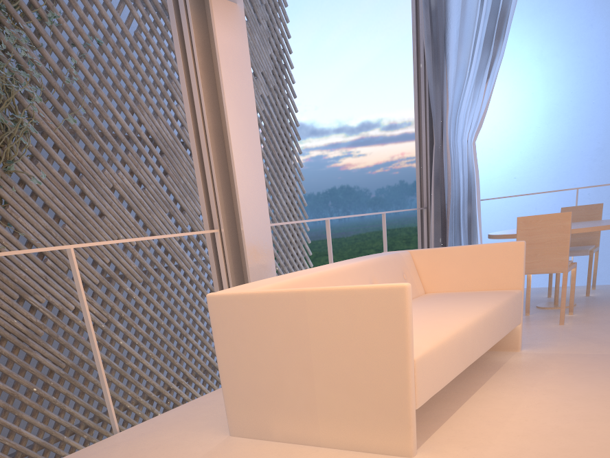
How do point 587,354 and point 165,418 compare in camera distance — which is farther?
point 587,354

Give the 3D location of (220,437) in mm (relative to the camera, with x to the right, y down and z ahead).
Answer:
(-216, 489, 1353)

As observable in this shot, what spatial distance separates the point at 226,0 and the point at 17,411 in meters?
2.04

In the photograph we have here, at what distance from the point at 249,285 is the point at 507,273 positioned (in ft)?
3.10

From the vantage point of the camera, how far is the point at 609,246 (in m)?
8.66

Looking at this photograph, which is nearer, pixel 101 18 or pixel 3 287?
pixel 3 287

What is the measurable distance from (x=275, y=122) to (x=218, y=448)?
459cm

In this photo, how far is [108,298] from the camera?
3467 mm

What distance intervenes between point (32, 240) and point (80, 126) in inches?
31.5

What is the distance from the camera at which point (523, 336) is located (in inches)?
84.2

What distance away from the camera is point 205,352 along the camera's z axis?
4.22 metres

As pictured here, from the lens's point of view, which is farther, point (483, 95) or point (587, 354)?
point (483, 95)

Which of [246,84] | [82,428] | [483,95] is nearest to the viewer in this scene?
[246,84]

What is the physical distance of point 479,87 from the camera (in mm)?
3402

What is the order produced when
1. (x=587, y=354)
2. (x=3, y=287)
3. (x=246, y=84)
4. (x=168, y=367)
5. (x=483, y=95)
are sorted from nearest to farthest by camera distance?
(x=587, y=354)
(x=246, y=84)
(x=3, y=287)
(x=483, y=95)
(x=168, y=367)

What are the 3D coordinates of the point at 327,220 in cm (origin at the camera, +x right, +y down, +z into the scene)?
(9, -3, 258)

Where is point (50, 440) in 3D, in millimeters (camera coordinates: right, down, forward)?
(-1407, 1080, 2936)

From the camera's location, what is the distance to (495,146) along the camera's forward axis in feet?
31.2

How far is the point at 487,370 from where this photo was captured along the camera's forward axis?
172cm

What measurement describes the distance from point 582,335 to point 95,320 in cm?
256

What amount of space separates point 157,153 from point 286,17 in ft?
7.93

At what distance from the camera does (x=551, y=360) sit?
1.76 metres

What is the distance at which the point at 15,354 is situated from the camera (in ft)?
9.45
